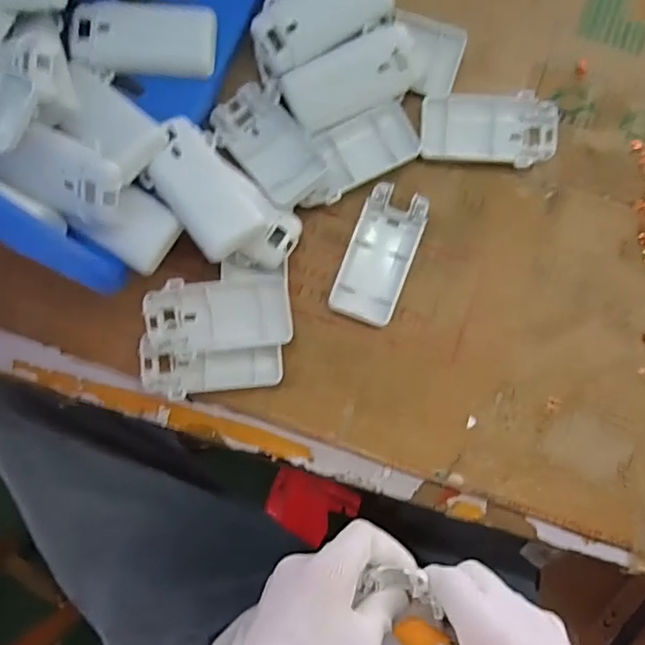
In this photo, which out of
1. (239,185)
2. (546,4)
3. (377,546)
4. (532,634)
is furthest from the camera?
(546,4)

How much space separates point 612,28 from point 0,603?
49.19 inches

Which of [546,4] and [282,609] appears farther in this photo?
[546,4]

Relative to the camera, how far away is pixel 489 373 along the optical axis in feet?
1.320

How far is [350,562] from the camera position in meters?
0.316

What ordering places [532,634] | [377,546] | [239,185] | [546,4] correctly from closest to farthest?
[532,634], [377,546], [239,185], [546,4]

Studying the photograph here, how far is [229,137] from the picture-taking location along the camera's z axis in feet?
1.371

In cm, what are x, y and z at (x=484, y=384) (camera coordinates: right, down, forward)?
(11.7, 4.5, 40.2)

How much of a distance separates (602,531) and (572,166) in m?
0.264

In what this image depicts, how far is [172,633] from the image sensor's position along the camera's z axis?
0.493 meters

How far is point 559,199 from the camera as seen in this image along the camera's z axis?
1.360ft

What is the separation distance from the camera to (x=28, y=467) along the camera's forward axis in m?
0.559

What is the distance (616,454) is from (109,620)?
1.472ft

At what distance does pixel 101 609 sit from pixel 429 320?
1.275ft

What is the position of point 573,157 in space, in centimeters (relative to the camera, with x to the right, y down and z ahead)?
(18.5, -12.0, 41.6)

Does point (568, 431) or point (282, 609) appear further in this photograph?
point (568, 431)

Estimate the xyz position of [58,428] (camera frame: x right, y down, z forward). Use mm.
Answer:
(-242, 99, 543)

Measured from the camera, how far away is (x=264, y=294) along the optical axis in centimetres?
39.9

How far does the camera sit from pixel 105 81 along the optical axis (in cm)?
40.0

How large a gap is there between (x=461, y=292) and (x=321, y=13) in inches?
8.28

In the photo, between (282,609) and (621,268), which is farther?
(621,268)

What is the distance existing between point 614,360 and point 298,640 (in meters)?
0.281

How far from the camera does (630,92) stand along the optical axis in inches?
16.37
